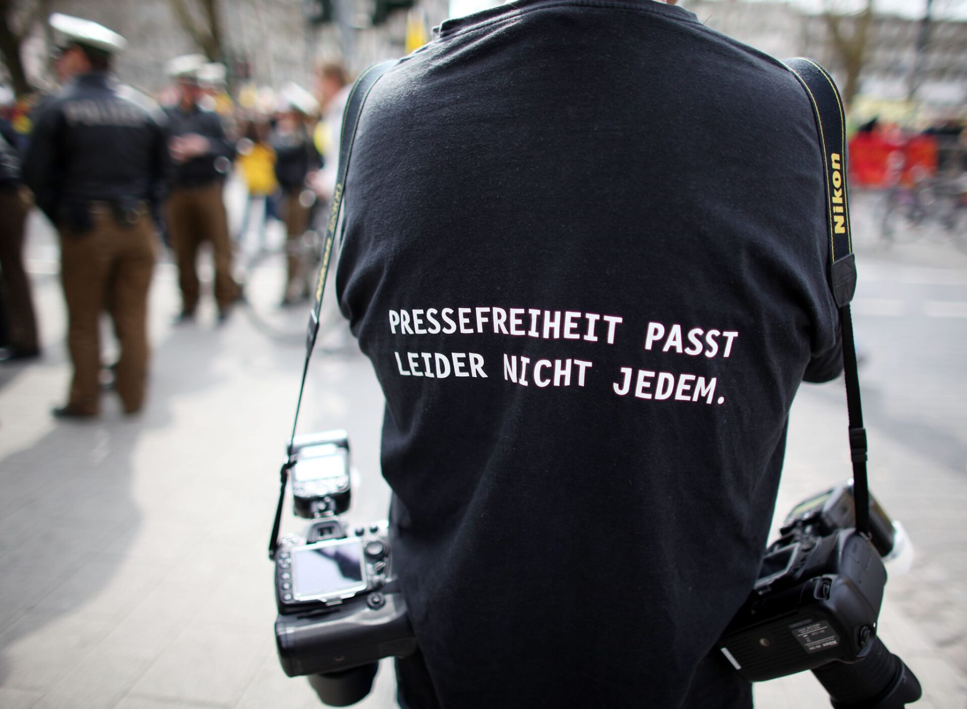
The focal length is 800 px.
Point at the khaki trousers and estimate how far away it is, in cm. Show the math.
Position in the image: (116, 291)
Endpoints: (95, 413), (109, 208)
Size in the image = sqrt((109 - 95)^2 + (413 - 208)^2) = 205 px
Real size ≈ 95.1 cm
Distance = focal length * real size / size in the image = 800 * 95.1 / 205 = 371.1 cm
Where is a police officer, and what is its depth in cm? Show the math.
Position in the image: (98, 208)
Endpoints: (90, 22), (98, 411)
Size in the image = sqrt((98 - 90)^2 + (411 - 22)^2) = 389 px
Real size ≈ 172.2 cm
Distance = focal length * real size / size in the image = 800 * 172.2 / 389 = 354.1 cm
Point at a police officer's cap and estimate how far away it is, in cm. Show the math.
Position in the image: (87, 33)
Endpoints: (48, 19), (124, 47)
Size in the image = sqrt((124 - 48)^2 + (47 - 19)^2) = 81 px
Real size ≈ 34.5 cm
Distance = focal length * real size / size in the image = 800 * 34.5 / 81 = 340.7 cm
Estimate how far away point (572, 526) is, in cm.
125.4
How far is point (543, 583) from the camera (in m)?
1.279
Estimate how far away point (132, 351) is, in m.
3.771
